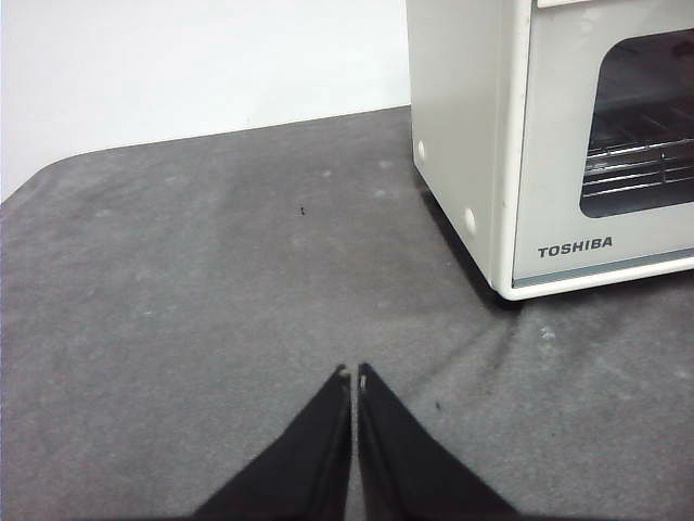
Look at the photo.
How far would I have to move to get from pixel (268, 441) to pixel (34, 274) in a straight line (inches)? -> 11.9
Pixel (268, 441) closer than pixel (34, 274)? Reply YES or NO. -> YES
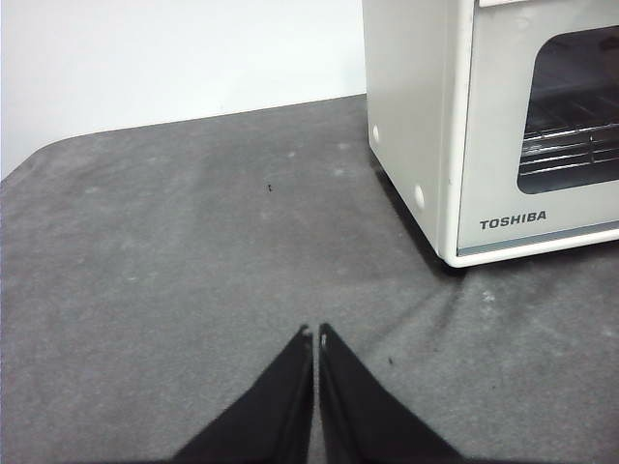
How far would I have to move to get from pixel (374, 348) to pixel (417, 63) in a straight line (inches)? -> 6.8
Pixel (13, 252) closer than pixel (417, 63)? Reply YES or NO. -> NO
